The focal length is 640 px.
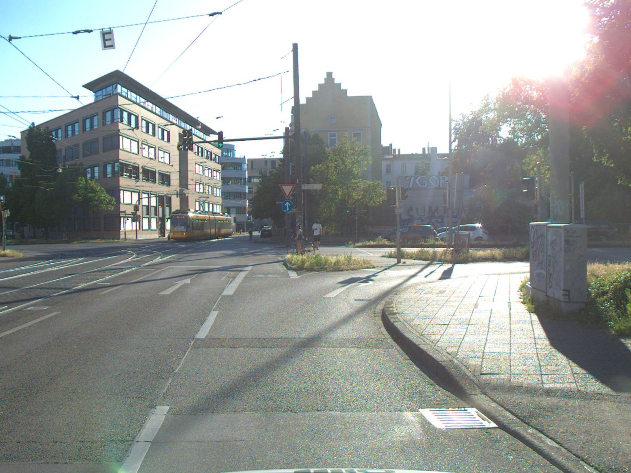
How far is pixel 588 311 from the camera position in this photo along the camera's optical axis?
9324 millimetres

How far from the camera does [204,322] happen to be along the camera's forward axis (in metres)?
10.6

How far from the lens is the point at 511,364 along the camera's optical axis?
6.71 metres

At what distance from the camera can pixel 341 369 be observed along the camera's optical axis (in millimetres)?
7141

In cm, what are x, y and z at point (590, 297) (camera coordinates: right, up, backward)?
(420, -89, -977)

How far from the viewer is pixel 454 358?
279 inches

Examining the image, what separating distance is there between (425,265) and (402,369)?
60.0 ft

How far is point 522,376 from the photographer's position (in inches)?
252

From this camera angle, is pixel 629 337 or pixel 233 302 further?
pixel 233 302

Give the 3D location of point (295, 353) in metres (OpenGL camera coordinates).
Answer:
(-0.26, -1.40, -8.02)

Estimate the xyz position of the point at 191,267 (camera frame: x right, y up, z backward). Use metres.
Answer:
(-4.94, -1.17, -25.20)

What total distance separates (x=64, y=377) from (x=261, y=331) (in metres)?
3.58

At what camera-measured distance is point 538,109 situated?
255 feet

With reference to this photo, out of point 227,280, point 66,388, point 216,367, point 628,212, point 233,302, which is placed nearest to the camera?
point 66,388

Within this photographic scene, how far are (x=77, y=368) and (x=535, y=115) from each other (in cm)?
8009

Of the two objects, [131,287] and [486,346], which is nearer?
[486,346]

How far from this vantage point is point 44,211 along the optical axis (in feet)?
253

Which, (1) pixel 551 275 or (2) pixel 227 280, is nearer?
(1) pixel 551 275

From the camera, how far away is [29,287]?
1733 cm

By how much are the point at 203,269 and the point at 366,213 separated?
44.6 m

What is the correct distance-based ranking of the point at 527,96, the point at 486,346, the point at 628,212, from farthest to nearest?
the point at 527,96 → the point at 628,212 → the point at 486,346

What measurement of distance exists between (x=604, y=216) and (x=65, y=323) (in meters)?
51.2

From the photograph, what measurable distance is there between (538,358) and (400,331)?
2.75m
